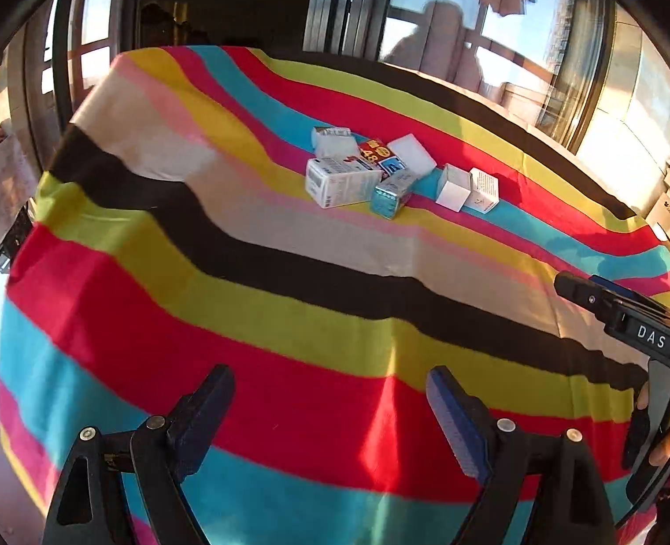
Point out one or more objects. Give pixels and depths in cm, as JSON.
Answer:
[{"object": "striped table", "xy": [290, 339], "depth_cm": 16.3}]

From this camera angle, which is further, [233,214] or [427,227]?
[427,227]

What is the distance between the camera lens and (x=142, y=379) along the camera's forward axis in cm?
12.1

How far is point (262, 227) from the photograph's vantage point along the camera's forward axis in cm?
23.2

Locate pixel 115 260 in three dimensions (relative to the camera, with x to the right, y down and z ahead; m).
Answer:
(-0.133, -0.010, 0.125)

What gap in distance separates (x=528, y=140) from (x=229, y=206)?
0.467m

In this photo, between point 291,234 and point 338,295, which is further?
point 291,234

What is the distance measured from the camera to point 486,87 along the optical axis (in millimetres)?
485

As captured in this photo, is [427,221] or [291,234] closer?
[291,234]

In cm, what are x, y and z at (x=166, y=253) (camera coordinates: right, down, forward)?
(-11.5, -1.5, 16.0)

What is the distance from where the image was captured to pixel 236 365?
0.475ft

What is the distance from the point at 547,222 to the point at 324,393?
17.50 inches

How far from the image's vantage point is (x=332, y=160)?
0.266m

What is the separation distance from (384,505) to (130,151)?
0.313 m

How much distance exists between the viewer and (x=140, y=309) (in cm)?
13.5

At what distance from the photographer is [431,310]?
7.65 inches

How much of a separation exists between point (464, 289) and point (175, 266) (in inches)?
9.07

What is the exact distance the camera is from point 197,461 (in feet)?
0.200
